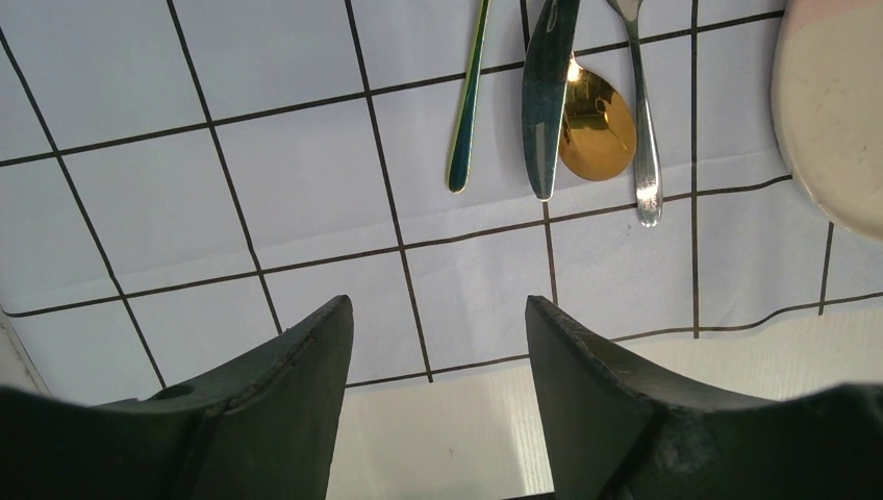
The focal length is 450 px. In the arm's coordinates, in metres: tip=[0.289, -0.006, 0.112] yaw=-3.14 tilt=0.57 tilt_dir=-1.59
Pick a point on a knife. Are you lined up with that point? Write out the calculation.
Knife: at (547, 61)
Going straight down, the gripper lands at: (438, 227)
Gap right in the image ≈ 0.052 m
Gap up in the image ≈ 0.084 m
Image right, in the arm's axes = (cos(yaw), sin(yaw)) = (cos(-3.14), sin(-3.14)) = (-1.000, -0.002)
Image up, in the arm's axes = (-sin(yaw), cos(yaw)) = (0.002, -1.000)
Move = gap right × image right + gap up × image up = 0.052 × (-1.000, -0.002) + 0.084 × (0.002, -1.000) = (-0.052, -0.084) m
New position = tip + move = (0.289, -0.006) + (-0.052, -0.084) = (0.237, -0.090) m
Distance to move = √((-0.052)² + (-0.084)²) = 0.099 m
Lined up (within 0.02 m)? 0.099 ≥ 0.02, so no
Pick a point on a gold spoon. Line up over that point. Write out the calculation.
Gold spoon: at (599, 138)
Going straight down, the gripper lands at: (438, 227)
Gap right in the image ≈ 0.078 m
Gap up in the image ≈ 0.049 m
Image right, in the arm's axes = (cos(yaw), sin(yaw)) = (cos(-3.14), sin(-3.14)) = (-1.000, -0.002)
Image up, in the arm's axes = (-sin(yaw), cos(yaw)) = (0.002, -1.000)
Move = gap right × image right + gap up × image up = 0.078 × (-1.000, -0.002) + 0.049 × (0.002, -1.000) = (-0.078, -0.049) m
New position = tip + move = (0.289, -0.006) + (-0.078, -0.049) = (0.211, -0.055) m
Distance to move = √((-0.078)² + (-0.049)²) = 0.092 m
Lined up before moving (within 0.02 m)? 0.092 ≥ 0.02, so no
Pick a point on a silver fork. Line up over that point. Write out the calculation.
Silver fork: at (648, 177)
Going straight down, the gripper lands at: (438, 227)
Gap right in the image ≈ 0.113 m
Gap up in the image ≈ 0.027 m
Image right, in the arm's axes = (cos(yaw), sin(yaw)) = (cos(-3.14), sin(-3.14)) = (-1.000, -0.002)
Image up, in the arm's axes = (-sin(yaw), cos(yaw)) = (0.002, -1.000)
Move = gap right × image right + gap up × image up = 0.113 × (-1.000, -0.002) + 0.027 × (0.002, -1.000) = (-0.113, -0.027) m
New position = tip + move = (0.289, -0.006) + (-0.113, -0.027) = (0.176, -0.033) m
Distance to move = √((-0.113)² + (-0.027)²) = 0.116 m
Lined up before moving (within 0.02 m)? 0.116 ≥ 0.02, so no
